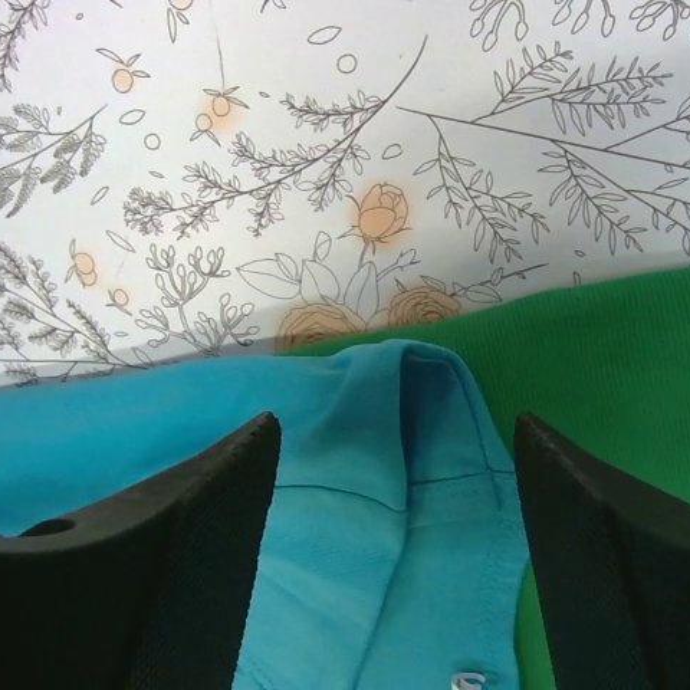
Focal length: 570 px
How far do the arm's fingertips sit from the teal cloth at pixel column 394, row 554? Approximately 6.3cm
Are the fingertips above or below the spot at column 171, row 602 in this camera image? Above
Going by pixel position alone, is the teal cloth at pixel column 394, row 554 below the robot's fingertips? Yes
